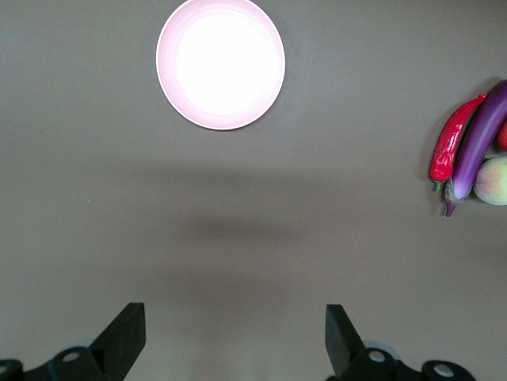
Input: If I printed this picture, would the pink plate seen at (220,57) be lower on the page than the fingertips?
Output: no
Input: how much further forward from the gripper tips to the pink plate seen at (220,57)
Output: 34 centimeters
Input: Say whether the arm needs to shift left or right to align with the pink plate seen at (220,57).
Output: left
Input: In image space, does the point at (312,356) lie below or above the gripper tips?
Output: below
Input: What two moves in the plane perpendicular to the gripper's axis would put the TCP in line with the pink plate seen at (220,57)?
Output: left by 5 centimeters, up by 25 centimeters
